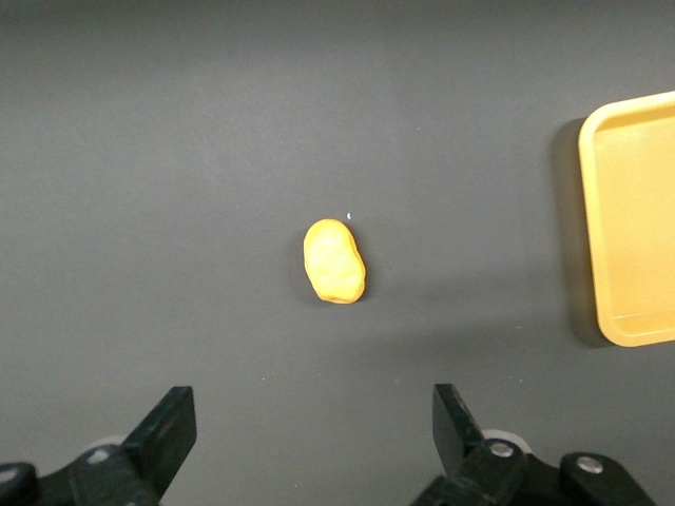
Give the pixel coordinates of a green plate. I can't find the green plate in this picture.
